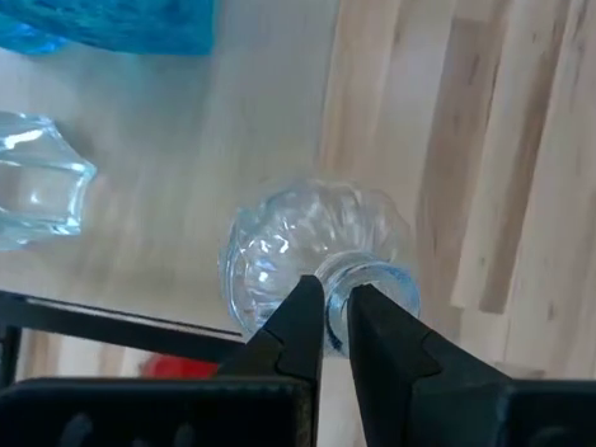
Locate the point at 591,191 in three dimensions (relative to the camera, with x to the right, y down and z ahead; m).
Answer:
(0.236, -0.026, 0.326)

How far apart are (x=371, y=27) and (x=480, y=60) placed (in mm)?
92

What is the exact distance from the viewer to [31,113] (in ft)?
0.662

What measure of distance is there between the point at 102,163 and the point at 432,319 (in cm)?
27.2

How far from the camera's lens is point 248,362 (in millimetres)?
64

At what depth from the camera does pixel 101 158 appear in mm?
201

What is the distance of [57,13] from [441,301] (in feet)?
1.030

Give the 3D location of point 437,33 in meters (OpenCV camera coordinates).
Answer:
(0.112, -0.153, 0.329)

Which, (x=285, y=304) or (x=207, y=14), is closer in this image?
(x=285, y=304)

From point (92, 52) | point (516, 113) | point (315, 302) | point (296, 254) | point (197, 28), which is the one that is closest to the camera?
point (315, 302)

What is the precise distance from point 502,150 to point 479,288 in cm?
11.4

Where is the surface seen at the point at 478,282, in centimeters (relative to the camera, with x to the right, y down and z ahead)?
(14.8, 4.9, 33.6)

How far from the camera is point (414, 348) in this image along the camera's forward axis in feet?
0.222

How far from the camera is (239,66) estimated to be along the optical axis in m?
0.195

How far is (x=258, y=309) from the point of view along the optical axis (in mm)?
131

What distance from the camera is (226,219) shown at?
0.652 feet

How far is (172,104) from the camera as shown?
7.79 inches

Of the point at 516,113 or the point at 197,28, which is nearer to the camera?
the point at 197,28

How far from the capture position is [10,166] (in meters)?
0.201

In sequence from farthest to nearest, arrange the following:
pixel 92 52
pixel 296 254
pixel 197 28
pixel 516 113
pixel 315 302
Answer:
pixel 516 113, pixel 92 52, pixel 197 28, pixel 296 254, pixel 315 302

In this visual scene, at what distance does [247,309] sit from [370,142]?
236 mm

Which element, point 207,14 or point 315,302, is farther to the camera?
point 207,14

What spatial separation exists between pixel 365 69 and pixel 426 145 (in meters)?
0.079
